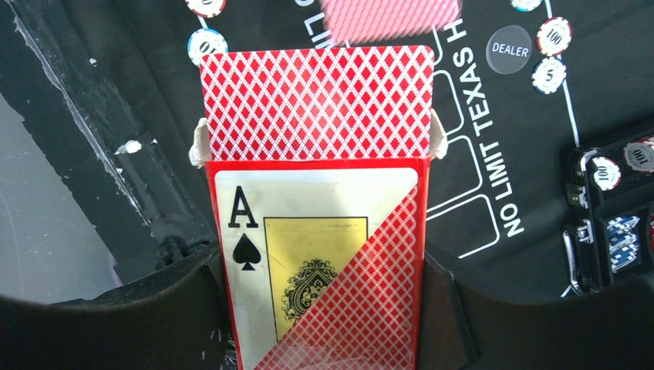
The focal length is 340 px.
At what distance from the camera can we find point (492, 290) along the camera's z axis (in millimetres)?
66

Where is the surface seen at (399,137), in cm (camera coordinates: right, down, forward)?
(1.9, -1.4, 8.9)

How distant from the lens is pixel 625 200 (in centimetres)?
40.9

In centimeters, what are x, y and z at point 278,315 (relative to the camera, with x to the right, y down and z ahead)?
(-1.6, 4.1, 10.8)

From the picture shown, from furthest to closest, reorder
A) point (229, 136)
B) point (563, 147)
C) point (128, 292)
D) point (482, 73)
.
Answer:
1. point (563, 147)
2. point (482, 73)
3. point (229, 136)
4. point (128, 292)

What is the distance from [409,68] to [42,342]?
8.5 cm

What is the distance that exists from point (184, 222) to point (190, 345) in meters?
0.356

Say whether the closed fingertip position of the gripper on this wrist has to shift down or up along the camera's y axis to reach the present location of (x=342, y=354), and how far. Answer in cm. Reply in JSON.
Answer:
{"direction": "down", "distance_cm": 3.5}

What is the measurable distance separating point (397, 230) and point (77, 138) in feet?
1.267

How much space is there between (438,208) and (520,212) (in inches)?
4.32

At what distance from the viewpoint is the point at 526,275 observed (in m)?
0.445

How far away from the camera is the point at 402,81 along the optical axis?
3.39 inches

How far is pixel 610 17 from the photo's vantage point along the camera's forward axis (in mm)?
368

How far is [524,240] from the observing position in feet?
1.414

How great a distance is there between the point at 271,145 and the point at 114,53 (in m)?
0.335

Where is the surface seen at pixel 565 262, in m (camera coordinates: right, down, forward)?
(0.321, 0.100, 0.446)

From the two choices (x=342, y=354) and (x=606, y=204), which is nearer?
(x=342, y=354)

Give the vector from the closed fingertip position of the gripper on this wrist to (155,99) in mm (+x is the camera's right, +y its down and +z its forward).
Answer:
(-178, -112, 198)

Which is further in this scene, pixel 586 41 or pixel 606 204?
pixel 606 204

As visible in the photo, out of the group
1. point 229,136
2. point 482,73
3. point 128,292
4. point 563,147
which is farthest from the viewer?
point 563,147

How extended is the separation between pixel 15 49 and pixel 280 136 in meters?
0.391

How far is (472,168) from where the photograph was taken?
0.399 meters

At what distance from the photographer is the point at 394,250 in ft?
0.325

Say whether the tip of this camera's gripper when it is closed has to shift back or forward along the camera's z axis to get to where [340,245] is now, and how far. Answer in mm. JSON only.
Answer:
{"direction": "back", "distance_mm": 50}

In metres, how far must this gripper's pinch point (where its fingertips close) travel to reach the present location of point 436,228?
0.301

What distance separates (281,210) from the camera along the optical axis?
98mm

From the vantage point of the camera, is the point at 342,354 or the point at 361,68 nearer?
the point at 361,68
